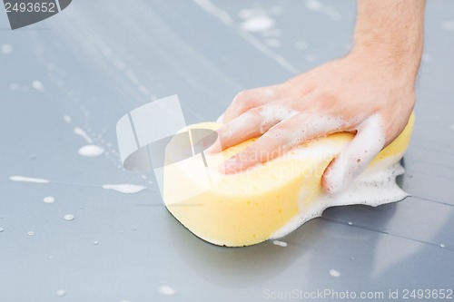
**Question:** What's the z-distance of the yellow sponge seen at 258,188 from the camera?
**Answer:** 61.7 centimetres

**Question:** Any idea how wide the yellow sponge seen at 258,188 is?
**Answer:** 9.3 centimetres

